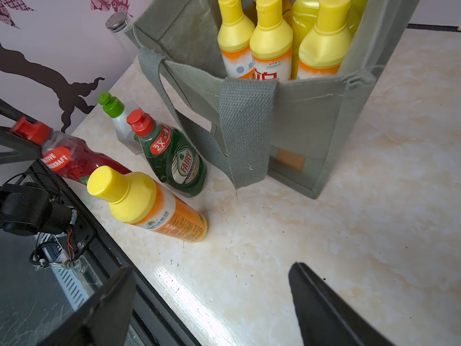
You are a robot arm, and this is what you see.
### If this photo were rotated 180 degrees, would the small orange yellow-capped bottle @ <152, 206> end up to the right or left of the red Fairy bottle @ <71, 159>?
left

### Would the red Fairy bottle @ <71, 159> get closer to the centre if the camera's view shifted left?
yes

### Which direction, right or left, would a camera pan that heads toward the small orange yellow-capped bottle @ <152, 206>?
left

